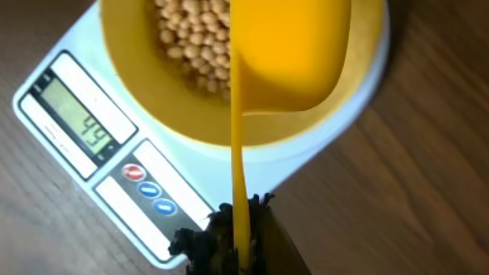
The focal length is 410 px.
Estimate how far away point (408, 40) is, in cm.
23.9
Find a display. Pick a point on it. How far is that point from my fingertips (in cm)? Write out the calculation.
Where the fingertips would meet: pixel (230, 244), depth: about 9.5 cm
Display: pixel (56, 95), depth: about 25.5 cm
Forward = object depth - fingertip depth = 25.5 - 9.5 = 16.0 cm
Right of the fingertips: about -10.9 cm
Down from the fingertips: about -3.4 cm
Straight-line distance = sqrt(forward^2 + right^2 + down^2) = sqrt(16.0^2 + (-10.9)^2 + (-3.4)^2) = 19.7 cm
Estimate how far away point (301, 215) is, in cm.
26.2
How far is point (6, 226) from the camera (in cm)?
29.3
